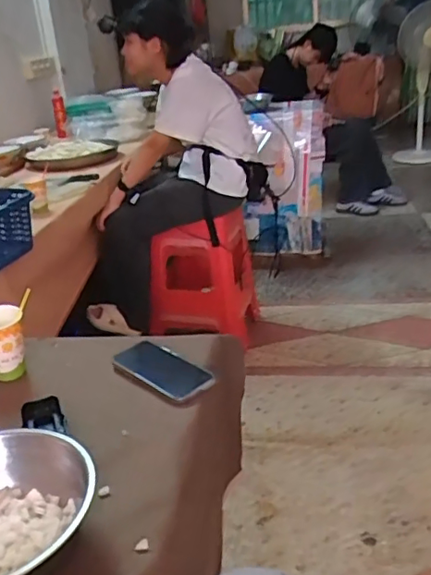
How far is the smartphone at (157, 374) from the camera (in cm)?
80.2
